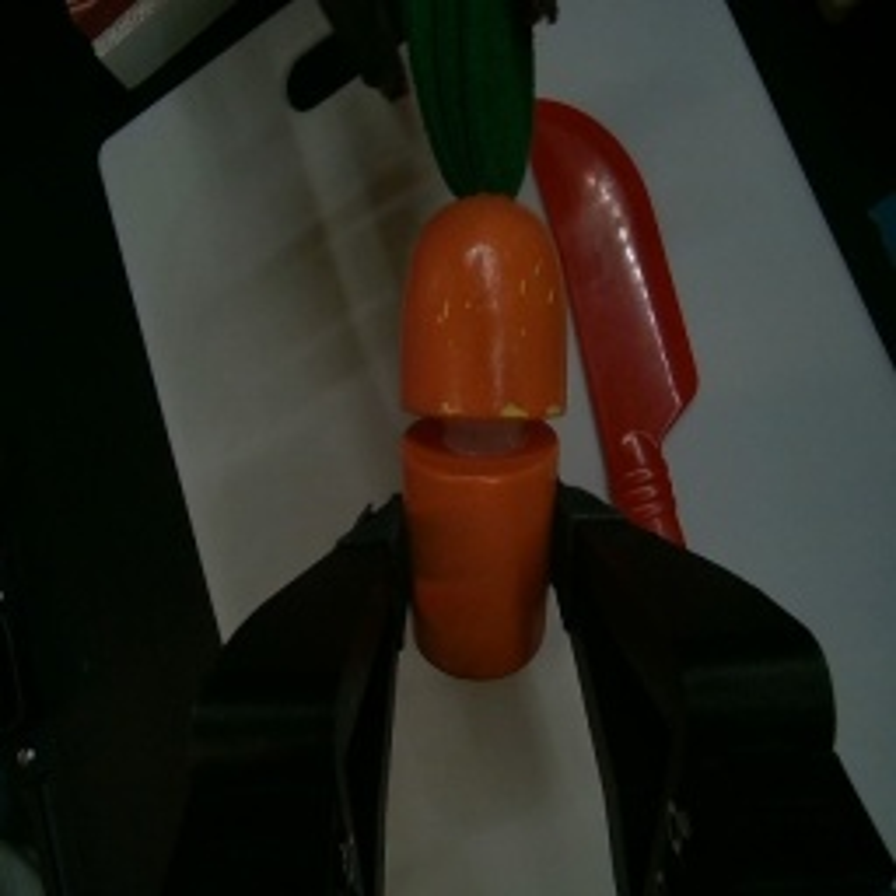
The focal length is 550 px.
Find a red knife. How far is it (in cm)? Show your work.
Position in the image: (631, 327)
Opposite edges: (578, 329), (677, 306)
Span in the image = √((677 - 578)² + (329 - 306)²) = 102 px
Physical span ≈ 3.7 cm
Depth = focal length · physical span / span in the image = 550 · 3.7 / 102 = 20.0 cm
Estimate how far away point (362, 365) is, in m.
0.232
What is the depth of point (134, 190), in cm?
26.5
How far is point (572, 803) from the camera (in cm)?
19.9
